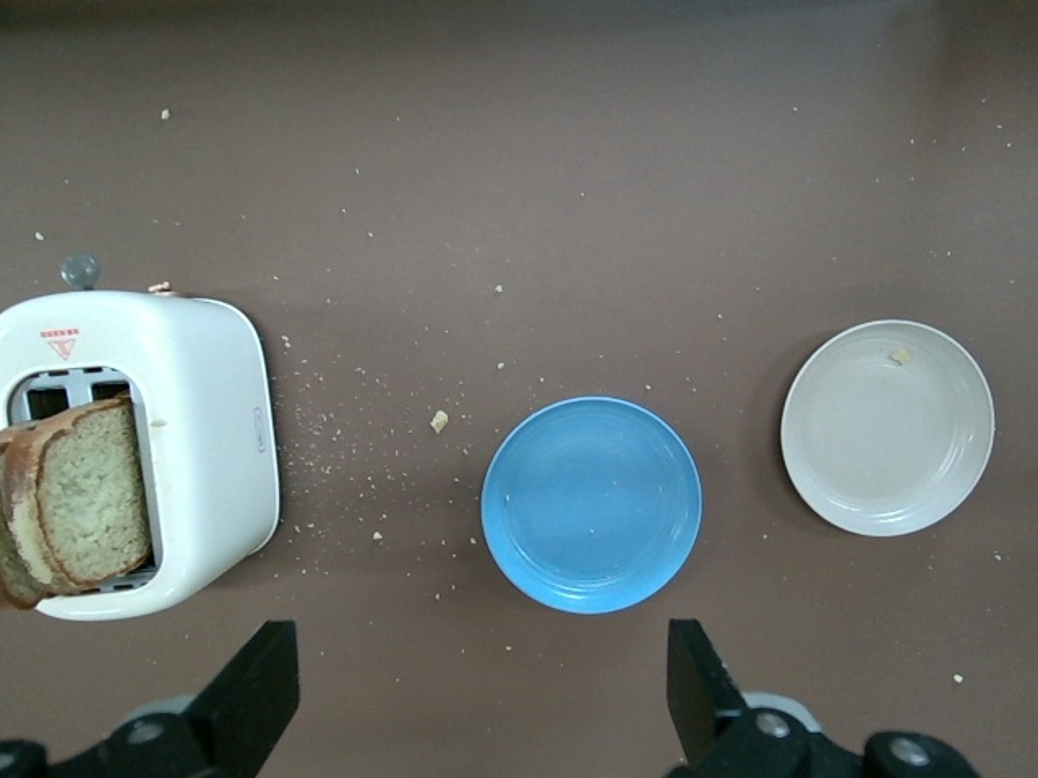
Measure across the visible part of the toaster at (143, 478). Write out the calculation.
Actual span ≈ 21.5 cm
Edge pixels: (120, 292), (160, 610)
Span in the image = sqrt((160 - 120)^2 + (610 - 292)^2) = 321 px
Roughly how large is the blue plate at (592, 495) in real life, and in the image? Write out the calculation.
Actual span ≈ 19.8 cm
Edge pixels: (513, 583), (669, 427)
Span in the image = sqrt((669 - 513)^2 + (583 - 427)^2) = 221 px
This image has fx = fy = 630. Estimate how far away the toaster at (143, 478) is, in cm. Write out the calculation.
Depth = focal length * actual span / span in the image = 630 * 21.5 / 321 = 42.2 cm
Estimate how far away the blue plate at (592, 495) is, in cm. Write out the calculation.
Depth = focal length * actual span / span in the image = 630 * 19.8 / 221 = 56.4 cm
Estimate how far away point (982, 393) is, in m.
0.57
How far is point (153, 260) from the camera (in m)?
0.56
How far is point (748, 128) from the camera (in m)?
0.56
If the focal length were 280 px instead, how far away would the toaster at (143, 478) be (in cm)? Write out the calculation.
Depth = focal length * actual span / span in the image = 280 * 21.5 / 321 = 18.8 cm
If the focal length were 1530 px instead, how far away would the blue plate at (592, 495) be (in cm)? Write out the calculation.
Depth = focal length * actual span / span in the image = 1530 * 19.8 / 221 = 137.1 cm
